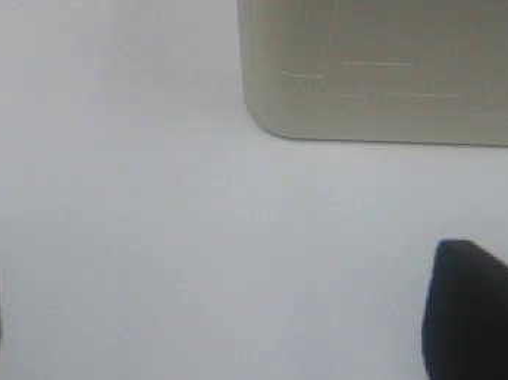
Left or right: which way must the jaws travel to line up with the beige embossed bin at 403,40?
right
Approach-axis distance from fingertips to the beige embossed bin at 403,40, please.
about 23.9 centimetres
